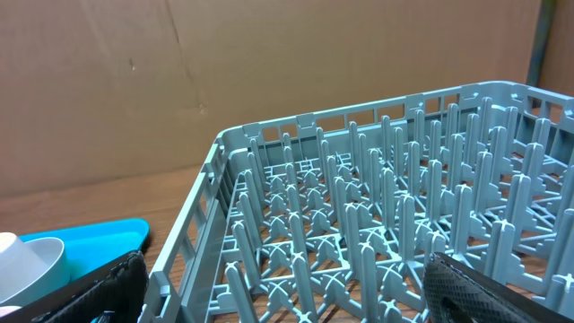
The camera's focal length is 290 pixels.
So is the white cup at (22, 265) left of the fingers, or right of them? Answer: Pretty sure it's left.
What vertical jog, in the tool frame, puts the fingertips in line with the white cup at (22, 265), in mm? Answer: You'd move 176 mm down.
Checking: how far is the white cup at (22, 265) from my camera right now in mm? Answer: It's 331 mm away.
